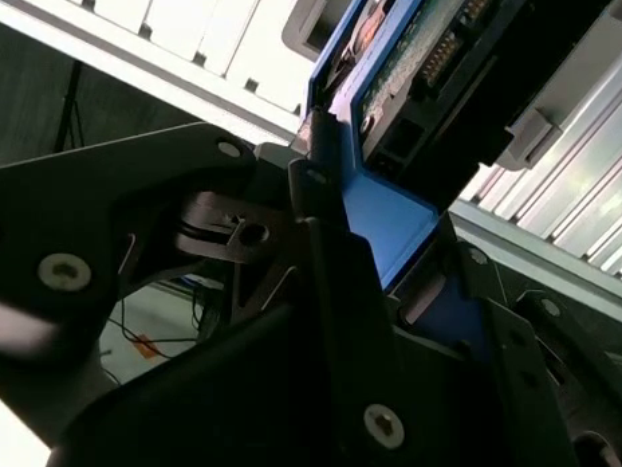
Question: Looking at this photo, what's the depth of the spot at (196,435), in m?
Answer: About 0.06 meters.

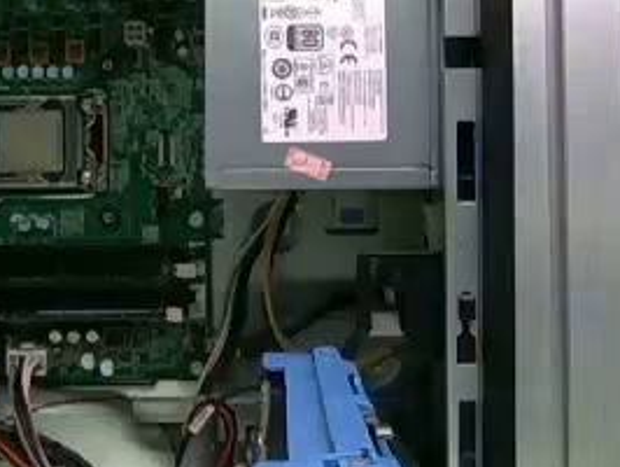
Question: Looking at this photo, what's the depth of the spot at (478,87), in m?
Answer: About 0.31 meters.

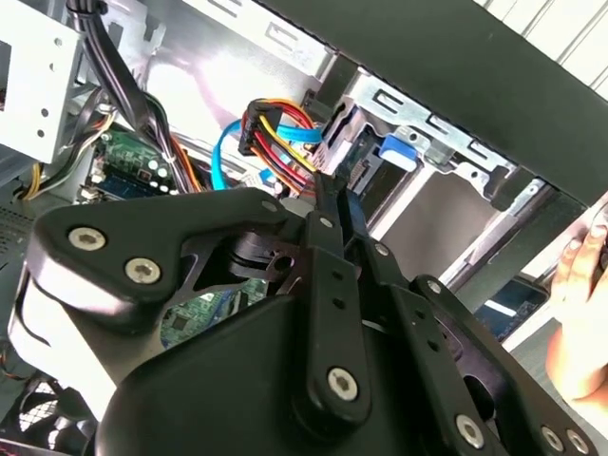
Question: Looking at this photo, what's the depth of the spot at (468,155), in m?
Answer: About 0.16 meters.

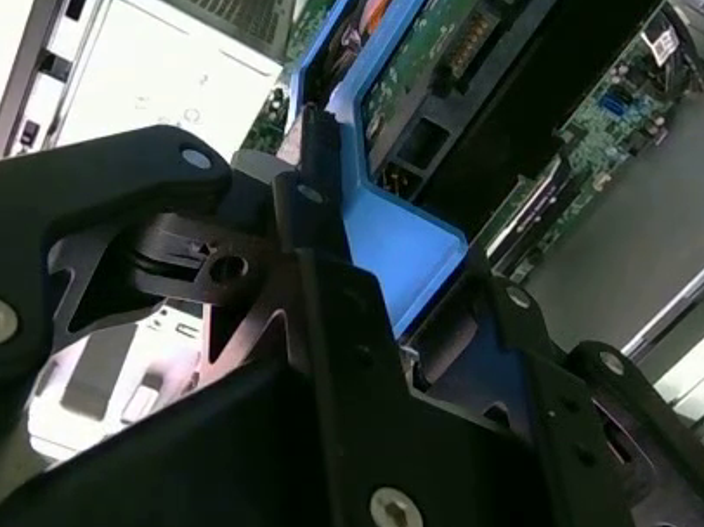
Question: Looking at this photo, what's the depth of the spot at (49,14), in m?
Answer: About 0.27 meters.

